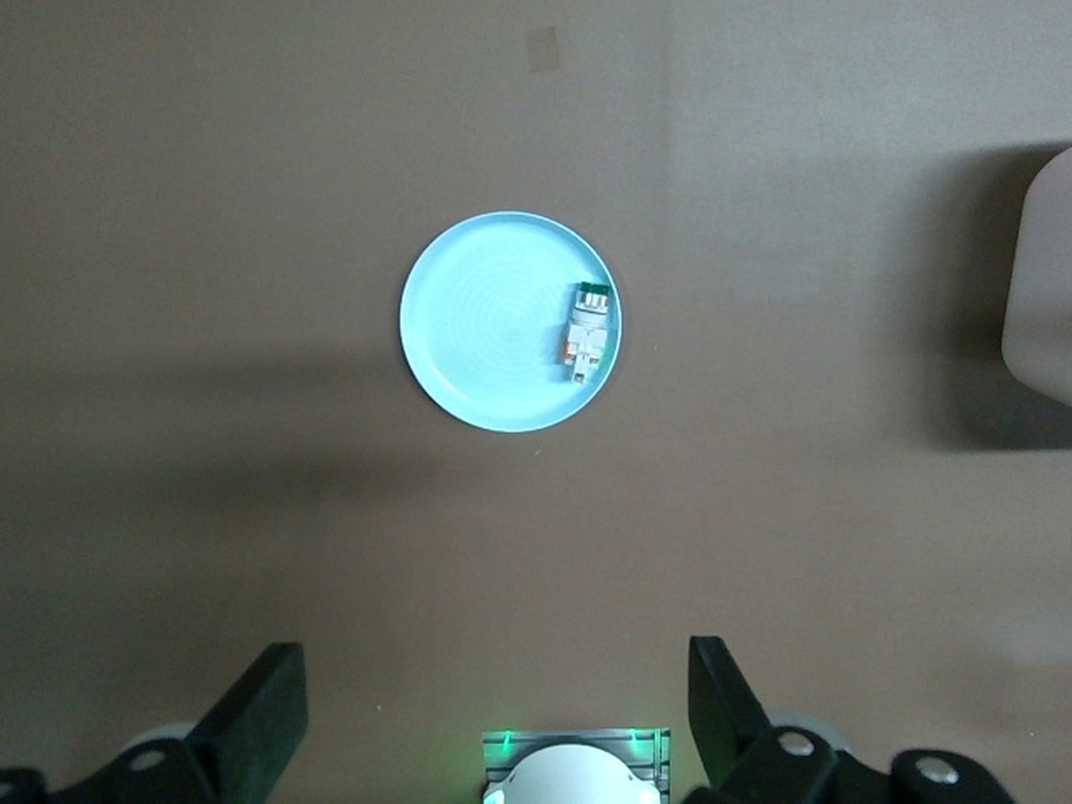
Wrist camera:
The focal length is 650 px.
By my estimate, the plate is 21.9 in from the camera.
Measured across, the plate comes to 7.4 in.
